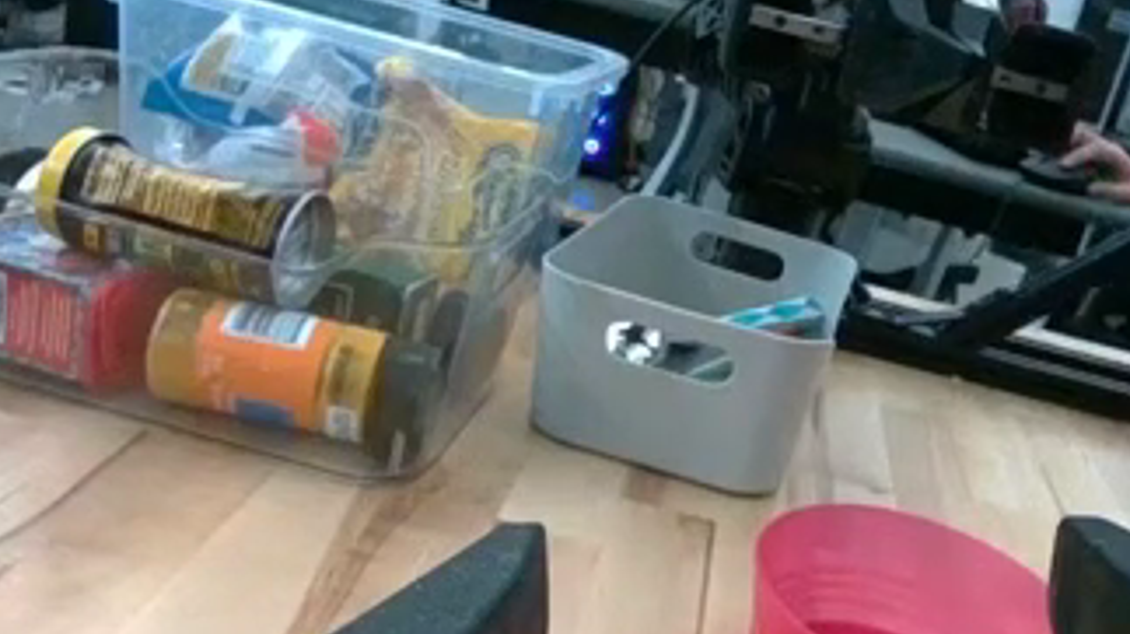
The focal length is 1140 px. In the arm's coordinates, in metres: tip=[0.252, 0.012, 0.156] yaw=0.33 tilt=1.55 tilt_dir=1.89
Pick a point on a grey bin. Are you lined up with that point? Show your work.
Grey bin: at (704, 425)
Spot straight below the gripper: below the picture
Error right in the picture ~ 0.026 m
Error up in the picture ~ 0.381 m
Picture right, in the arm's axes = (cos(yaw), sin(yaw)) = (cos(0.33), sin(0.33)) = (0.946, 0.324)
Picture up, in the arm's axes = (-sin(yaw), cos(yaw)) = (-0.324, 0.946)
Move = error right * picture right + error up * picture up = 0.026 * (0.946, 0.324) + 0.381 * (-0.324, 0.946) = (-0.099, 0.369) m
New position = tip + move = (0.252, 0.012) + (-0.099, 0.369) = (0.153, 0.381) m
Length of the move = sqrt((-0.099)**2 + 0.369**2) = 0.382 m
Lined up (within 0.02 m)? 0.382 >= 0.02, so no
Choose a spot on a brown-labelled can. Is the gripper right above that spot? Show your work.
Brown-labelled can: at (239, 236)
Spot straight below the gripper: below the picture
Error right in the picture ~ -0.175 m
Error up in the picture ~ 0.340 m
Picture right, in the arm's axes = (cos(yaw), sin(yaw)) = (cos(0.33), sin(0.33)) = (0.946, 0.324)
Picture up, in the arm's axes = (-sin(yaw), cos(yaw)) = (-0.324, 0.946)
Move = error right * picture right + error up * picture up = -0.175 * (0.946, 0.324) + 0.340 * (-0.324, 0.946) = (-0.276, 0.265) m
New position = tip + move = (0.252, 0.012) + (-0.276, 0.265) = (-0.024, 0.277) m
Length of the move = sqrt((-0.276)**2 + 0.265**2) = 0.383 m
Lined up (within 0.02 m)? 0.383 >= 0.02, so no
